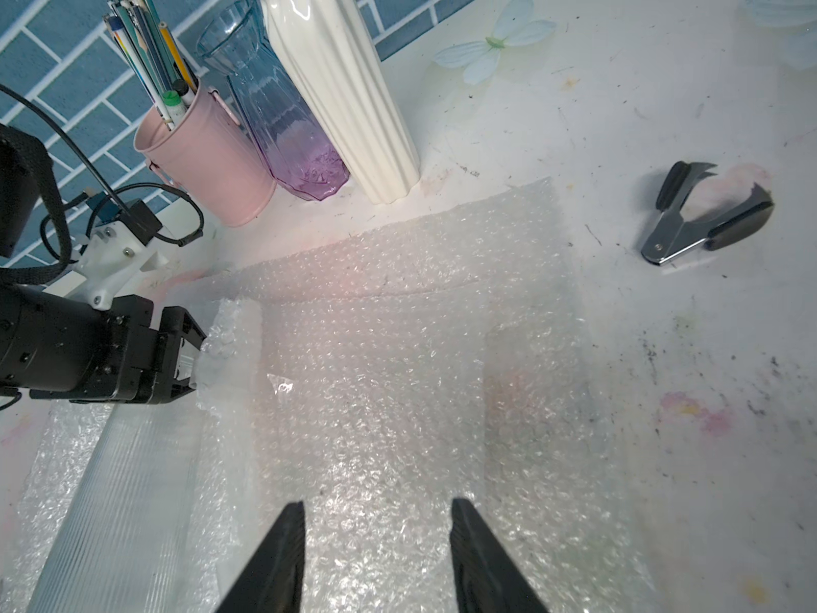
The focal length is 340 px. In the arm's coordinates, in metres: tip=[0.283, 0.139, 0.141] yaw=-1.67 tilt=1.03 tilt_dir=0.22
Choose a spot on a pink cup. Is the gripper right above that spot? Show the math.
Pink cup: pixel (201, 164)
Spot straight below the gripper: (472, 514)
Offset right in the image ≈ -0.217 m
Offset up in the image ≈ 0.291 m
Image right, in the arm's axes = (cos(yaw), sin(yaw)) = (cos(-1.67), sin(-1.67)) = (-0.099, -0.995)
Image up, in the arm's axes = (-sin(yaw), cos(yaw)) = (0.995, -0.099)
Move = offset right × image right + offset up × image up = -0.217 × (-0.099, -0.995) + 0.291 × (0.995, -0.099) = (0.311, 0.187) m
New position = tip + move = (0.283, 0.139) + (0.311, 0.187) = (0.594, 0.326) m
Length of the move = √(0.311² + 0.187²) = 0.363 m
Lined up (within 0.02 m)? 0.363 ≥ 0.02, so no
